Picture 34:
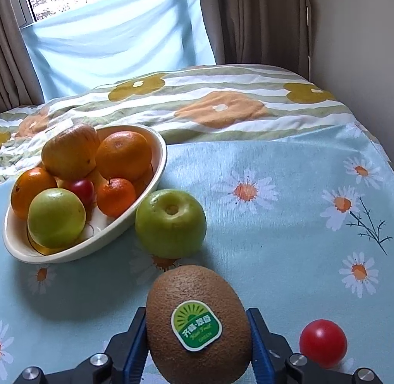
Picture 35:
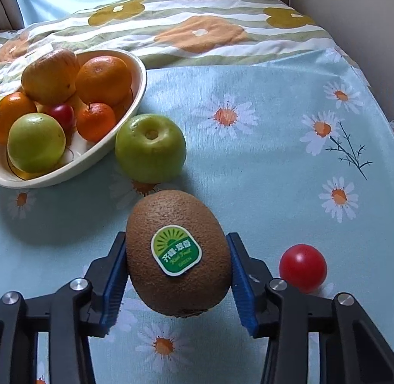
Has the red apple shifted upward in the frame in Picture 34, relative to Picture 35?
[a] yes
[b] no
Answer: [b] no
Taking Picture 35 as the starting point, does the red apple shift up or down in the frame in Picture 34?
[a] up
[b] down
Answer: [b] down
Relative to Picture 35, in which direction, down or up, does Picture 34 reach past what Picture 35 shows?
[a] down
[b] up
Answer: [b] up
